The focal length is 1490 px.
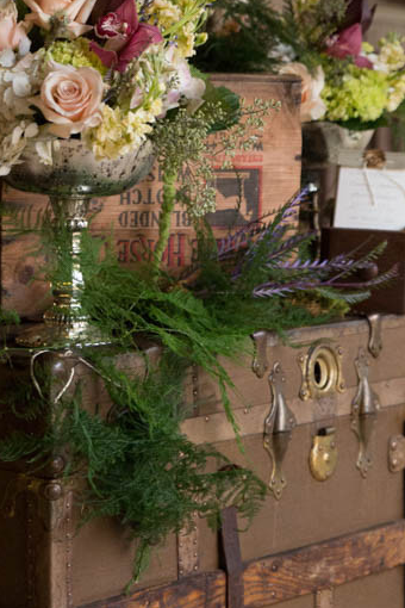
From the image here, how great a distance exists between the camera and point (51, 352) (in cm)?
184

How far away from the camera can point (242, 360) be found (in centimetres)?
209

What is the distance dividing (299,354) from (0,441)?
0.53 meters

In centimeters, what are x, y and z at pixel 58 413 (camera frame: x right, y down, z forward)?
(-17, 13, 182)

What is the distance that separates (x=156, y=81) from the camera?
1.85 m

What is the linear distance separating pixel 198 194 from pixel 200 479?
45 cm

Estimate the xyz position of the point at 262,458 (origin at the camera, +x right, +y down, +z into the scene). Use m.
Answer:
(0.09, 0.22, 2.16)

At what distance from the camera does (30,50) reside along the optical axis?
186cm

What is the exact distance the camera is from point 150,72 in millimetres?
1849

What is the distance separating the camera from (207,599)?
2079mm

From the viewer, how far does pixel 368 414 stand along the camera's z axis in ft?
7.62

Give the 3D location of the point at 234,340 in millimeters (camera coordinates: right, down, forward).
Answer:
(42, 48, 1989)

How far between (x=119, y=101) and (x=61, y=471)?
0.46m

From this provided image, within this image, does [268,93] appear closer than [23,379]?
No

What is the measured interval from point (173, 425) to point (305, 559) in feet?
1.42

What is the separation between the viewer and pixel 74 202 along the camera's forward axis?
6.35ft

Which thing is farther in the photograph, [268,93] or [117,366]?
[268,93]

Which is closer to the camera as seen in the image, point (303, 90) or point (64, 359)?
point (64, 359)

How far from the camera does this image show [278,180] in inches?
91.4

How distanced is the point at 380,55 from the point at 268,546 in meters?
0.92

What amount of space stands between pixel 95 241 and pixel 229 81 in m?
0.34
